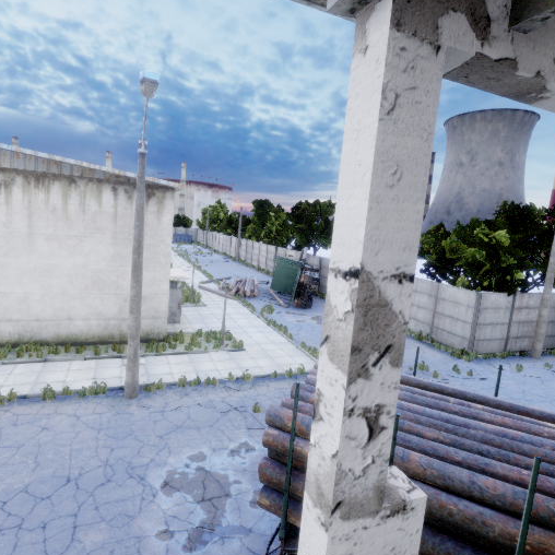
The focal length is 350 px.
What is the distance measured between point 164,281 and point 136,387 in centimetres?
645

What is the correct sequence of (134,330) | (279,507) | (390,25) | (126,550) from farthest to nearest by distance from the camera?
(134,330)
(126,550)
(279,507)
(390,25)

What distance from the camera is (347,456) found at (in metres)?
2.10

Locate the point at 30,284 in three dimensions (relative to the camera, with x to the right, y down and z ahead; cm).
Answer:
(-1118, 31, 1512)

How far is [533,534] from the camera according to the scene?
14.3 ft

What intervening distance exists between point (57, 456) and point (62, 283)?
8.90 metres

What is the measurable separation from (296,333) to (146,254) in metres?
10.2

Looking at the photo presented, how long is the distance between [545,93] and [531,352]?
24.4 metres

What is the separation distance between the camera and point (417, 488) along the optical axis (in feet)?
8.19

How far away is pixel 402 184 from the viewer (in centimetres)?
192

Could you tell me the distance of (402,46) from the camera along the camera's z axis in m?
1.78

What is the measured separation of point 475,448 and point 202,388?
10320 mm

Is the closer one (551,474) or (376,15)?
(376,15)

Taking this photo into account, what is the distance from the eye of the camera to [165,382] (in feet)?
44.4

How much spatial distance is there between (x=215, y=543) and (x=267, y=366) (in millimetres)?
9282

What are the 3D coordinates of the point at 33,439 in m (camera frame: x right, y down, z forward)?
(-6.91, 4.57, 9.63)

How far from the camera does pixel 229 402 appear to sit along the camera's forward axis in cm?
1282

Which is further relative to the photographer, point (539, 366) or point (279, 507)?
point (539, 366)

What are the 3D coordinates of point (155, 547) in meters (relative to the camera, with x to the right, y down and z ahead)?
(-2.45, 5.38, 7.05)

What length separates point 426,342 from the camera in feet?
74.8

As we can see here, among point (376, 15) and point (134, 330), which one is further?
point (134, 330)

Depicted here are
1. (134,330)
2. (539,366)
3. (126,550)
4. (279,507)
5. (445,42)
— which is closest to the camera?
(445,42)

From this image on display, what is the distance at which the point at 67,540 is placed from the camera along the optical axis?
273 inches
